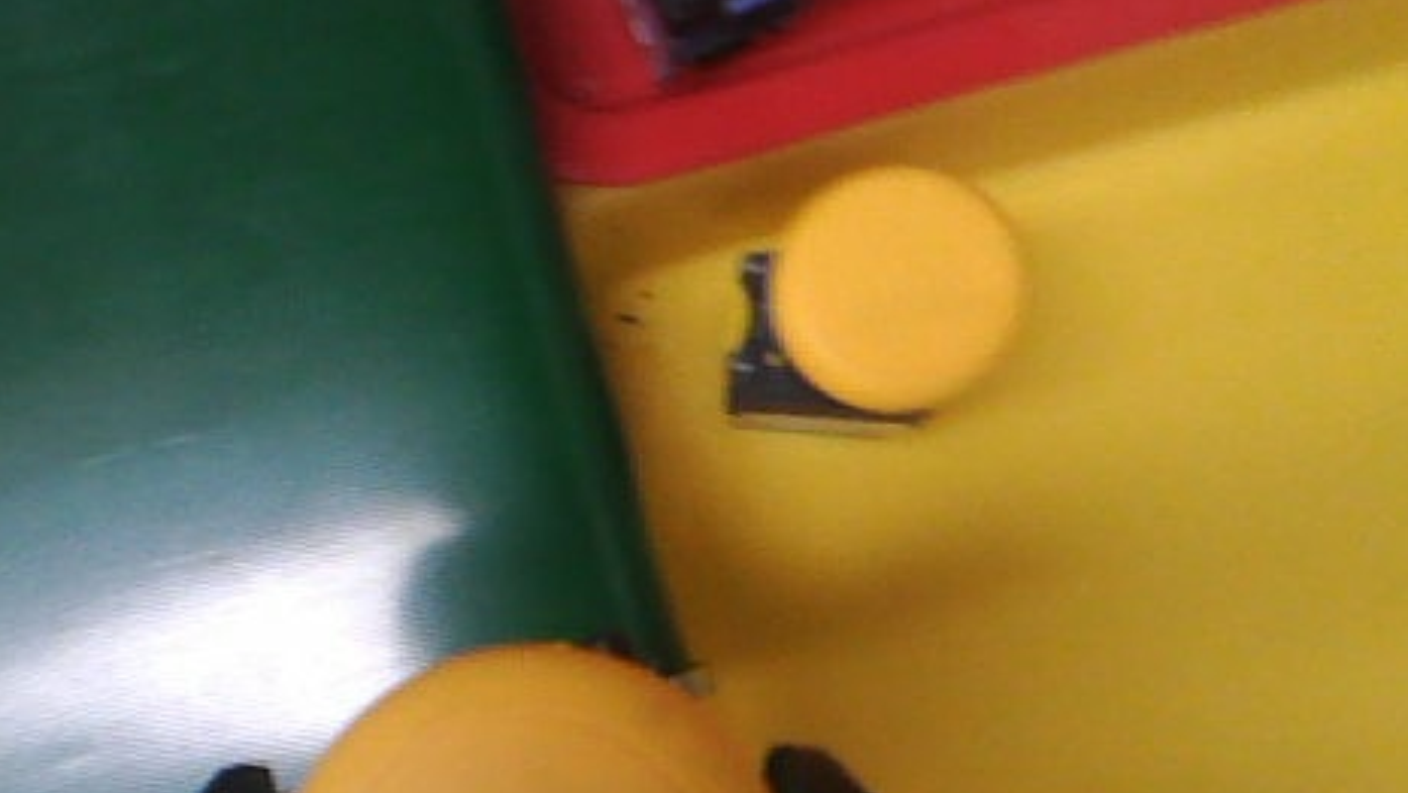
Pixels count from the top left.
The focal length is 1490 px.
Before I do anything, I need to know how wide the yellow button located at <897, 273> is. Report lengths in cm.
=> about 3.7 centimeters
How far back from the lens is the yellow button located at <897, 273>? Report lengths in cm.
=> about 22.4 centimeters
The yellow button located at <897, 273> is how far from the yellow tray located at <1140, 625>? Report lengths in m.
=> about 0.114 meters
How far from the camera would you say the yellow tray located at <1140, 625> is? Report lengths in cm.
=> about 29.5 centimeters
